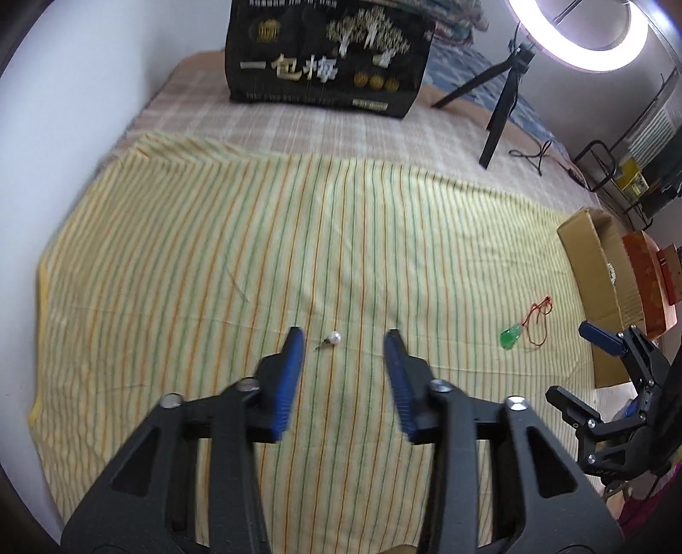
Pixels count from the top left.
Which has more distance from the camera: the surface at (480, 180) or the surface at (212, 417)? The surface at (480, 180)
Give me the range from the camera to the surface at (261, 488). 119 mm
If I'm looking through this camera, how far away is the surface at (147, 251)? 159 mm
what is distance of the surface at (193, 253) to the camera 170 mm
